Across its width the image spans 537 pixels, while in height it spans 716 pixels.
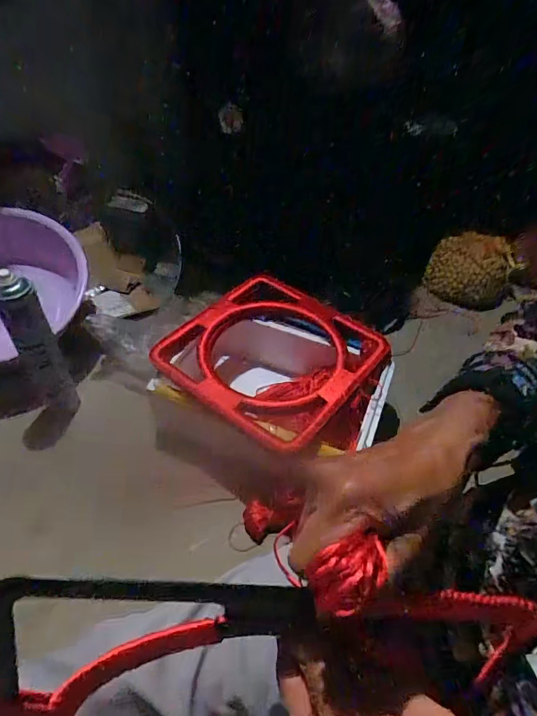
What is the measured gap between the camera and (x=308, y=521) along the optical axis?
0.791 feet

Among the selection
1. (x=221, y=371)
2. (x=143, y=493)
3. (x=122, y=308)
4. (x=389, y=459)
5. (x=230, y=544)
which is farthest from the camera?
(x=122, y=308)

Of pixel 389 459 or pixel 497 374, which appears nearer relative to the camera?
pixel 389 459

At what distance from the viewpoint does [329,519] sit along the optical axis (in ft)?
0.757

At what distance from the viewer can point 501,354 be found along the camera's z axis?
0.332 m

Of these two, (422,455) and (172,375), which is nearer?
(422,455)

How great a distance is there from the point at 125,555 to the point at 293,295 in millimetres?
582

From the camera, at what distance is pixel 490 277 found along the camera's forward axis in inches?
45.25

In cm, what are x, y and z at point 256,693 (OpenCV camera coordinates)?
(-0.9, 25.4, 33.3)

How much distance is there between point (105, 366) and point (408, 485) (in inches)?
32.29

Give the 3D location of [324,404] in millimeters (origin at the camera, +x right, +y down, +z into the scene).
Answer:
(93, 78, 733)

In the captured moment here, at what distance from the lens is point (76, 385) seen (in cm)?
90.5

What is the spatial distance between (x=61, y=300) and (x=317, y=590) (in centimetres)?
100.9

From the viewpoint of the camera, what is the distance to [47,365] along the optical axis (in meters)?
0.872

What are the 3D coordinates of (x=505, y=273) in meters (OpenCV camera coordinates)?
(0.620, -0.220, 1.147)

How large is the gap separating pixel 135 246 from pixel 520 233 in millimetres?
972

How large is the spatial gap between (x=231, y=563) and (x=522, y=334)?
57.7 cm

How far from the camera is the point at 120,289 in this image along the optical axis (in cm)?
109.0

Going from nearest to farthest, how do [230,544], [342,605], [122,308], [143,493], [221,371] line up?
1. [342,605]
2. [230,544]
3. [143,493]
4. [221,371]
5. [122,308]

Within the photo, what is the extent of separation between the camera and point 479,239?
1.112 meters

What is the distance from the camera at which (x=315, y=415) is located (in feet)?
2.368

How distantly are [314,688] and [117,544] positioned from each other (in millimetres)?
595
